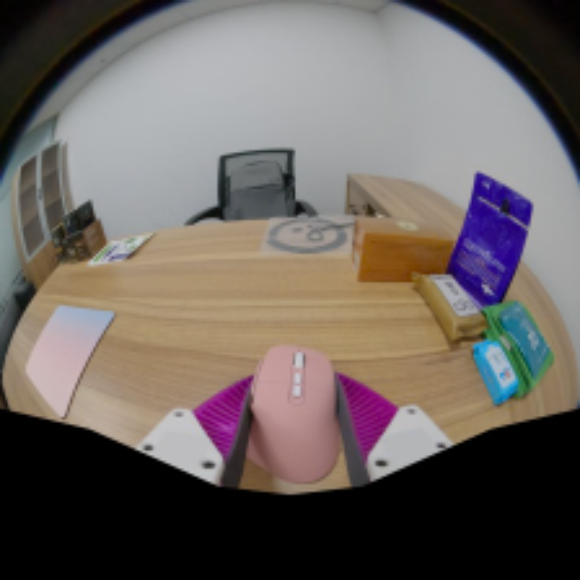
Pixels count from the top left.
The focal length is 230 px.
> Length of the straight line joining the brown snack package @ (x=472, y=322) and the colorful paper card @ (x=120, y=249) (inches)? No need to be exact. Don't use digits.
twenty-nine inches
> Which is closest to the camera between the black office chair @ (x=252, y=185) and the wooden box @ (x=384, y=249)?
the wooden box
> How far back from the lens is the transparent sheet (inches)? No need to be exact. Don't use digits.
seventeen inches
